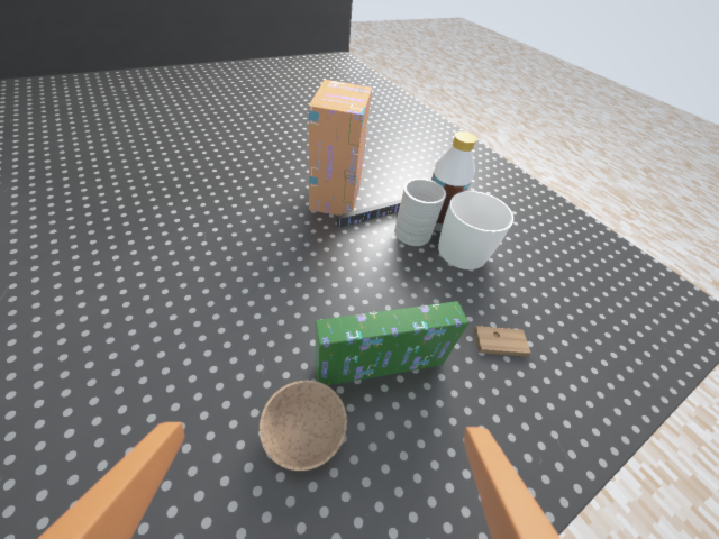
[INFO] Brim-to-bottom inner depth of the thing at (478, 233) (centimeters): 7.3
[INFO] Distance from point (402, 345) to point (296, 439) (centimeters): 13.4
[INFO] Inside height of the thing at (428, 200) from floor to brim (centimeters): 7.8
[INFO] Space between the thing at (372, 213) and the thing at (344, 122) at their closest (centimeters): 0.6
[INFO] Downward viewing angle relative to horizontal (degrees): 48
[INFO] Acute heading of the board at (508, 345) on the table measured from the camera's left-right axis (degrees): 2
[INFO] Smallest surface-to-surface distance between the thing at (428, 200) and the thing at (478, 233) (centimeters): 0.9
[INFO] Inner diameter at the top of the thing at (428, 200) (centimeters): 5.4
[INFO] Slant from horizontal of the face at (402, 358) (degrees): 90
